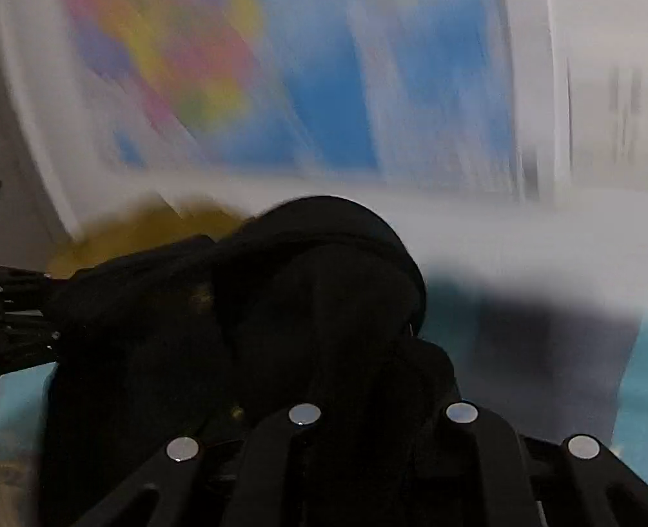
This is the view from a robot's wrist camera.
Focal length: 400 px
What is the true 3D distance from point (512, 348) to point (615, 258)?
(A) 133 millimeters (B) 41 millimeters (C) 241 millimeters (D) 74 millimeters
A
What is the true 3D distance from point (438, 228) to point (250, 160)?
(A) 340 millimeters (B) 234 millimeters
B
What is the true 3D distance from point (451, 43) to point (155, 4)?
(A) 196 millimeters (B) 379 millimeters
B
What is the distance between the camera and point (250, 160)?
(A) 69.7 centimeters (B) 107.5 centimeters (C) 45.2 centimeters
C
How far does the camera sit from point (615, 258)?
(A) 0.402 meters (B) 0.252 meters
B
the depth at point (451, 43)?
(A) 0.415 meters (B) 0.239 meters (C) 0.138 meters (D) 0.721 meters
B
